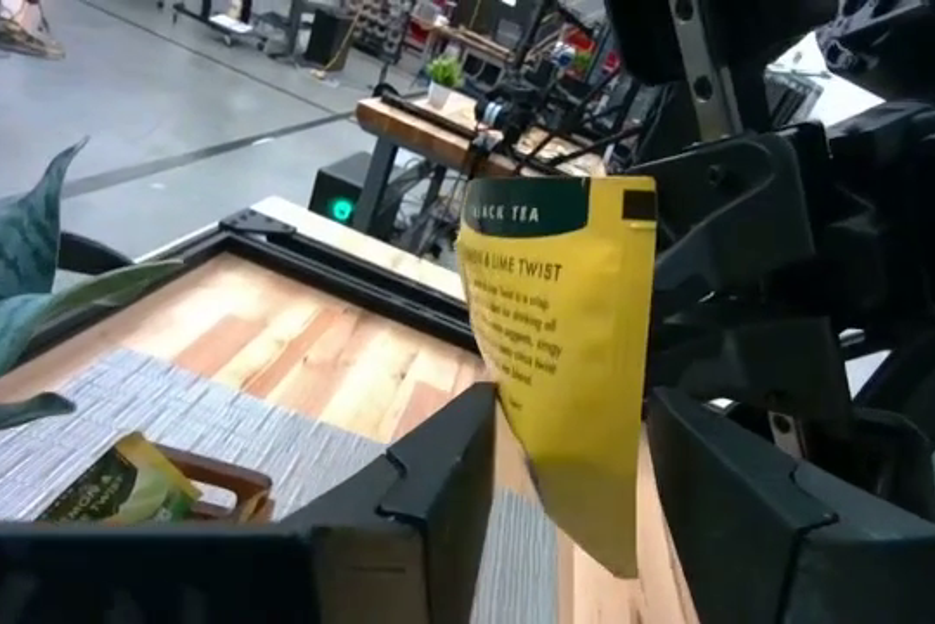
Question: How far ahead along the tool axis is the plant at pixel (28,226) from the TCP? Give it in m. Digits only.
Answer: 0.098

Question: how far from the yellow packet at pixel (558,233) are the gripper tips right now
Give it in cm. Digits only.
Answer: 3.9

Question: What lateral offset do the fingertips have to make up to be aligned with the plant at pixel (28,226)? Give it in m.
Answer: left 0.189

